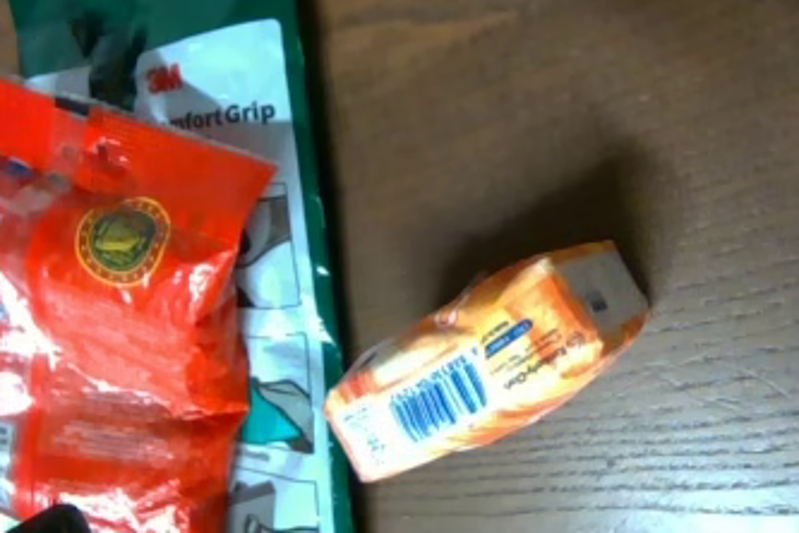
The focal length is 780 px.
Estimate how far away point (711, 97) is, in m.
0.196
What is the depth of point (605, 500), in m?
0.223
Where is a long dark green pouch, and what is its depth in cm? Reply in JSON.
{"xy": [154, 3], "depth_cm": 25.4}
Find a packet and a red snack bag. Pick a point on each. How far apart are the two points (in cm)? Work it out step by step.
Packet: at (454, 385), depth: about 17.8 cm
Red snack bag: at (111, 200), depth: about 22.4 cm
Gap across the image: about 11.0 cm
Depth gap = 22.4 - 17.8 = 4.6 cm
Straight-line distance = sqrt(gap across the image^2 + depth gap^2) = sqrt(11.0^2 + 4.6^2) = 11.9 cm
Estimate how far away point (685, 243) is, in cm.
20.4
